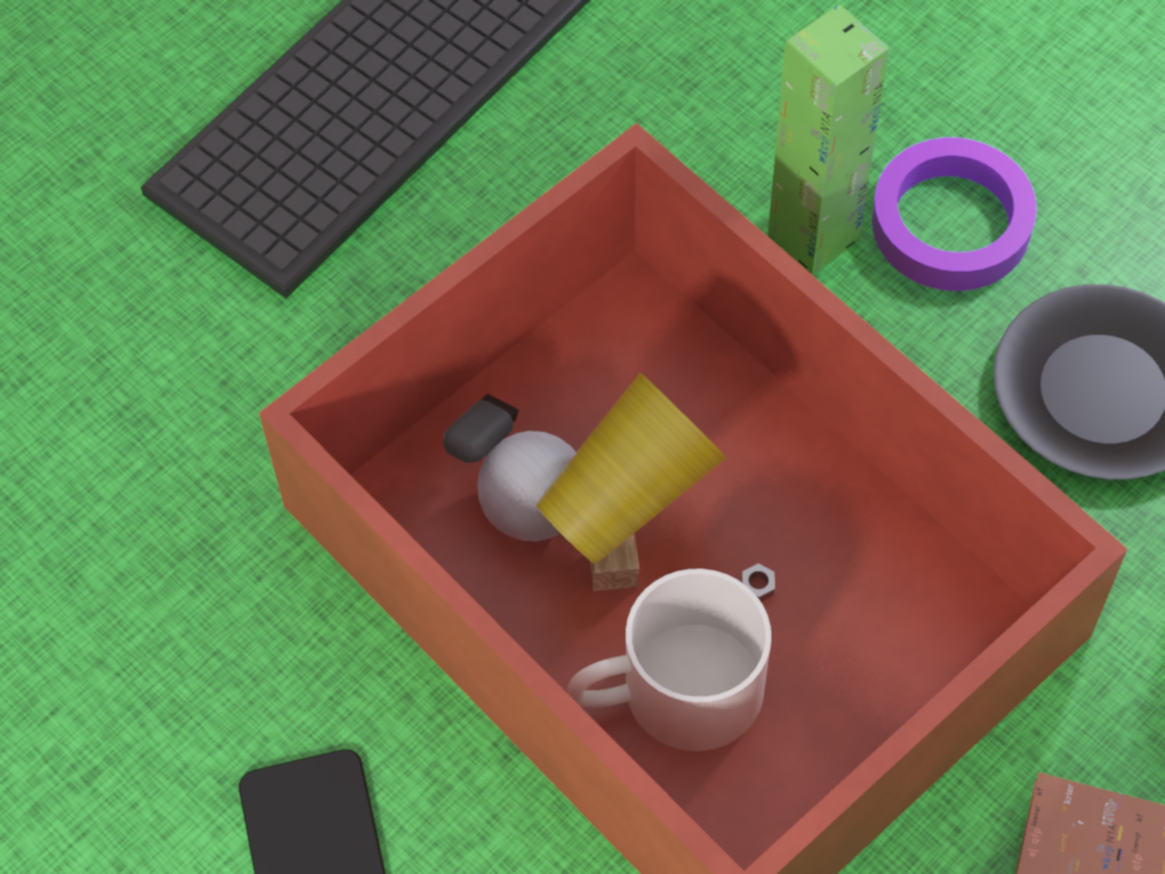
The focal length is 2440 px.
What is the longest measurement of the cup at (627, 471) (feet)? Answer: 0.3 feet
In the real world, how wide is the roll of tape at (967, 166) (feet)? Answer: 0.3 feet
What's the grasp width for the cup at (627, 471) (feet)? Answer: 0.2 feet
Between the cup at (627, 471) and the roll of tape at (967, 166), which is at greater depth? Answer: the roll of tape
